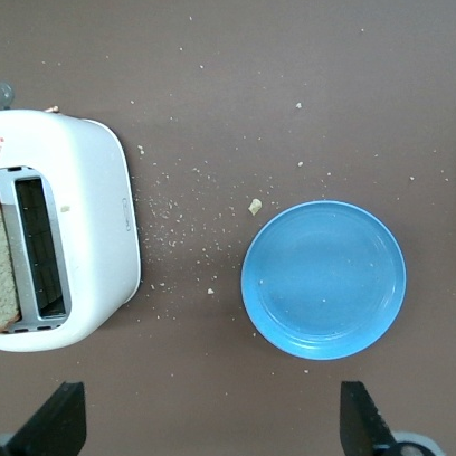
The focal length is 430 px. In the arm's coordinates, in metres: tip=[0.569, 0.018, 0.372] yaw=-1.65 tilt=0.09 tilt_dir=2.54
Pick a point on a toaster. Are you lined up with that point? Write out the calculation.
Toaster: pixel (55, 169)
Spot straight below the gripper: (247, 226)
Gap right in the image ~ -0.160 m
Gap up in the image ~ 0.079 m
Image right, in the arm's axes = (cos(yaw), sin(yaw)) = (cos(-1.65), sin(-1.65)) = (-0.079, -0.997)
Image up, in the arm's axes = (-sin(yaw), cos(yaw)) = (0.997, -0.079)
Move = gap right * image right + gap up * image up = -0.160 * (-0.079, -0.997) + 0.079 * (0.997, -0.079) = (0.091, 0.153) m
New position = tip + move = (0.569, 0.018) + (0.091, 0.153) = (0.660, 0.171) m
Length of the move = sqrt(0.091**2 + 0.153**2) = 0.178 m
Lined up (within 0.02 m)? 0.178 >= 0.02, so no
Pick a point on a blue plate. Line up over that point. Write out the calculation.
Blue plate: pixel (323, 277)
Spot straight below the gripper: (247, 226)
Gap right in the image ~ 0.094 m
Gap up in the image ~ -0.066 m
Image right, in the arm's axes = (cos(yaw), sin(yaw)) = (cos(-1.65), sin(-1.65)) = (-0.079, -0.997)
Image up, in the arm's axes = (-sin(yaw), cos(yaw)) = (0.997, -0.079)
Move = gap right * image right + gap up * image up = 0.094 * (-0.079, -0.997) + (-0.066) * (0.997, -0.079) = (-0.073, -0.089) m
New position = tip + move = (0.569, 0.018) + (-0.073, -0.089) = (0.496, -0.071) m
Length of the move = sqrt((-0.073)**2 + (-0.089)**2) = 0.115 m
Lined up already (within 0.02 m)? 0.115 >= 0.02, so no
